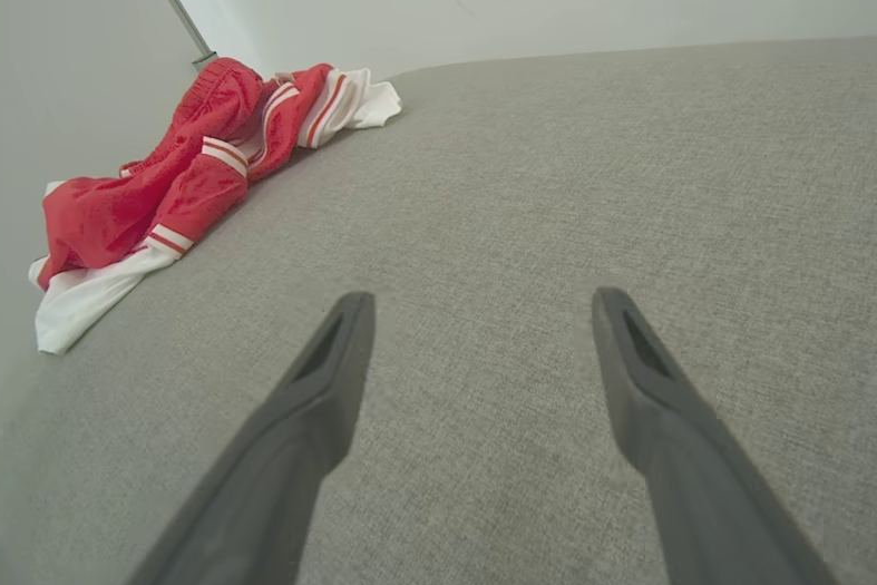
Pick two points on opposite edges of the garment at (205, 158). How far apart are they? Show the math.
Real size ≈ 29.0 cm
Edge pixels: (34, 280), (333, 68)
Size in the image = √((333 - 34)² + (280 - 68)²) = 367 px
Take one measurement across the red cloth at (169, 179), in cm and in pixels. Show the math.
Real size ≈ 26.9 cm
Edge pixels: (39, 285), (304, 71)
Size in the image = √((304 - 39)² + (285 - 71)²) = 341 px
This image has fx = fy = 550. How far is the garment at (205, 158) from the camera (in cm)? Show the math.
Distance from the camera = focal length · real size / size in the image = 550 · 29.0 / 367 = 43.5 cm
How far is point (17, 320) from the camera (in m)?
0.87
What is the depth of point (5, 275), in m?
0.85
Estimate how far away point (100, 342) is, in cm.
34.2
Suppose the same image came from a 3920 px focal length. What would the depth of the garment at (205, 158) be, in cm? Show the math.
Distance from the camera = focal length · real size / size in the image = 3920 · 29.0 / 367 = 309.8 cm
